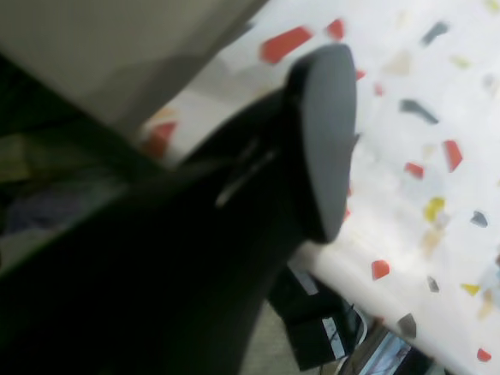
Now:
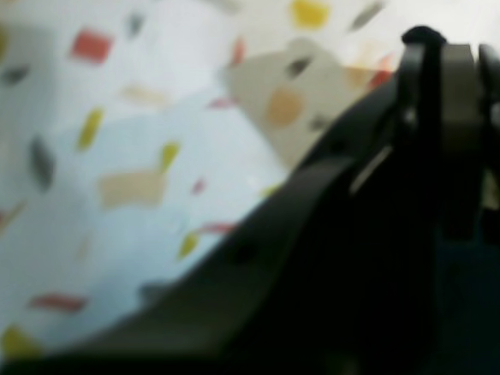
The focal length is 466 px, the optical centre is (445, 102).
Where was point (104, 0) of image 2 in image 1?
out of view
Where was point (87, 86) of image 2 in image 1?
out of view
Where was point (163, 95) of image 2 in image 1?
out of view
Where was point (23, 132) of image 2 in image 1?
out of view
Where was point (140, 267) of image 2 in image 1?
out of view
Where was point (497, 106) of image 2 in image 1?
on the gripper
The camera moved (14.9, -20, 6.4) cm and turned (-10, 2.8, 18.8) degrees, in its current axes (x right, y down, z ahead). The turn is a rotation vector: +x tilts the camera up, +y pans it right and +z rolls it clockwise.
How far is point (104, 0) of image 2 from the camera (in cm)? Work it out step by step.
Match in image 1: out of view, so can't triangulate
Estimated depth ~ 14.3 cm
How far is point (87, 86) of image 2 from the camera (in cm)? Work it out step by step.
Match in image 1: out of view, so can't triangulate
Estimated depth ~ 14.4 cm
